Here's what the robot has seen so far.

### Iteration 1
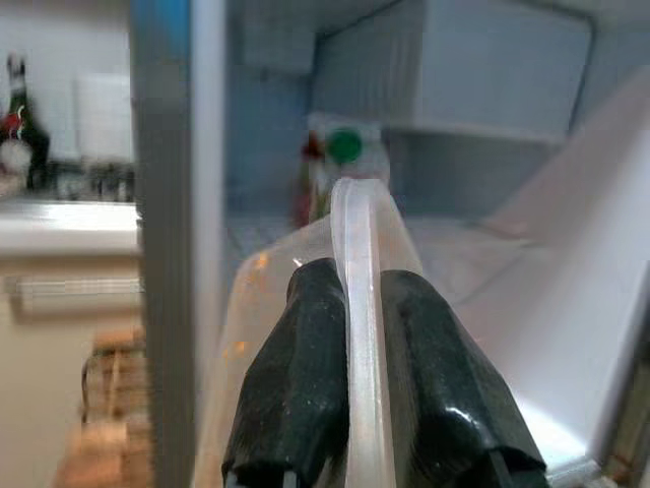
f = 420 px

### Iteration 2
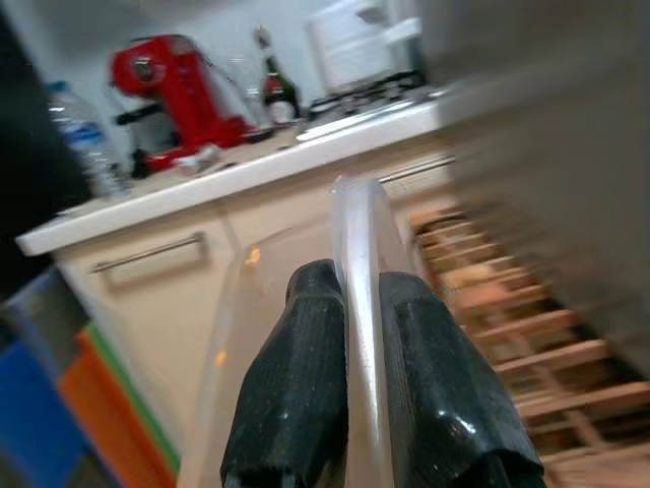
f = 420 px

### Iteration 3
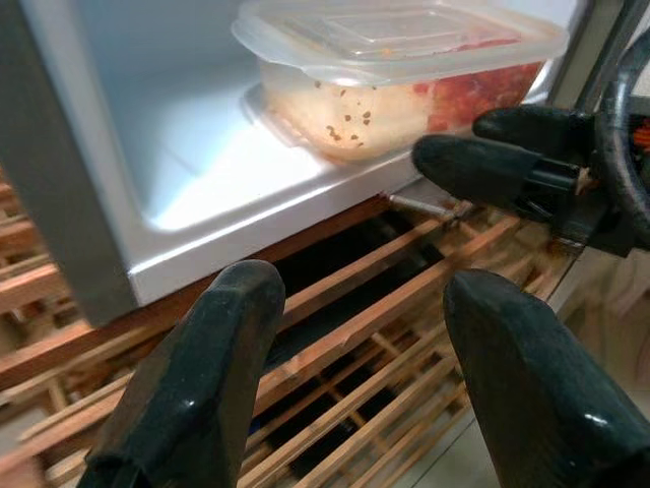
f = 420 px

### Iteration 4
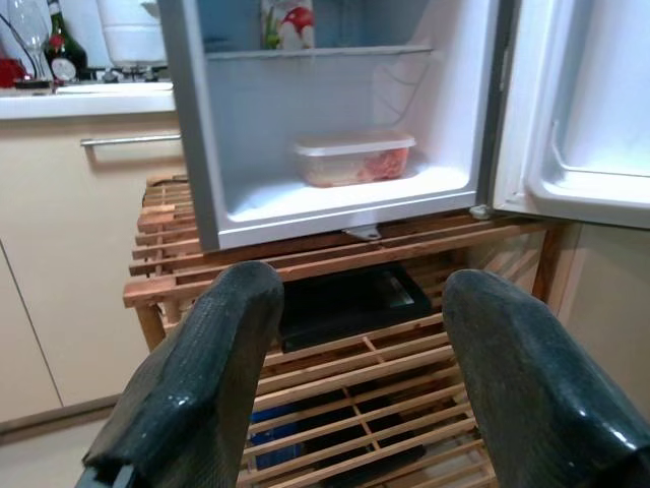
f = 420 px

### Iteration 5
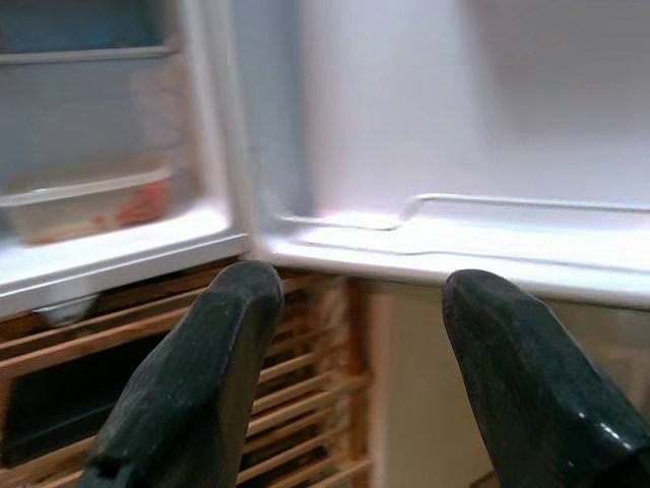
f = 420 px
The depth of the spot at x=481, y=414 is 81 millimetres.
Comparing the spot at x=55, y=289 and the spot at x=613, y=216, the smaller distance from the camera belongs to the spot at x=613, y=216.
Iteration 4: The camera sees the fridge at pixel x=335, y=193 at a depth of 568 millimetres.
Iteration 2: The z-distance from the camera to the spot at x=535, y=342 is 340 millimetres.
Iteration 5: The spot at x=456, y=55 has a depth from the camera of 260 millimetres.
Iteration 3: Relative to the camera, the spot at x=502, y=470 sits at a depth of 75 millimetres.
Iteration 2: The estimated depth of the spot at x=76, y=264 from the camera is 676 millimetres.
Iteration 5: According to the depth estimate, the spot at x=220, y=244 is 436 millimetres from the camera.
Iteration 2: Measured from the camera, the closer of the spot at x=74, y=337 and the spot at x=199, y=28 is the spot at x=74, y=337.
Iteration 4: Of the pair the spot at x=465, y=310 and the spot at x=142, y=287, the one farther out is the spot at x=142, y=287.
